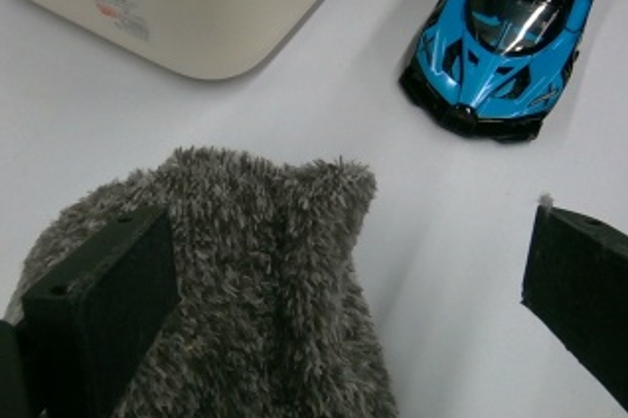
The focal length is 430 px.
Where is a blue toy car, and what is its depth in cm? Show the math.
Pixel: (484, 75)
Edges: (435, 9), (573, 62)
Apparent size = sqrt((573 - 435)^2 + (62 - 9)^2) = 148 px
Physical size: about 6.6 cm
Distance from the camera = focal length * physical size / apparent size = 430 * 6.6 / 148 = 19.2 cm
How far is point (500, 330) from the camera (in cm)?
16.2
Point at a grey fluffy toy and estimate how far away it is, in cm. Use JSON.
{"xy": [263, 363], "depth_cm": 13.1}
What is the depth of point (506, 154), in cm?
19.4
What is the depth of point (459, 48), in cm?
19.2
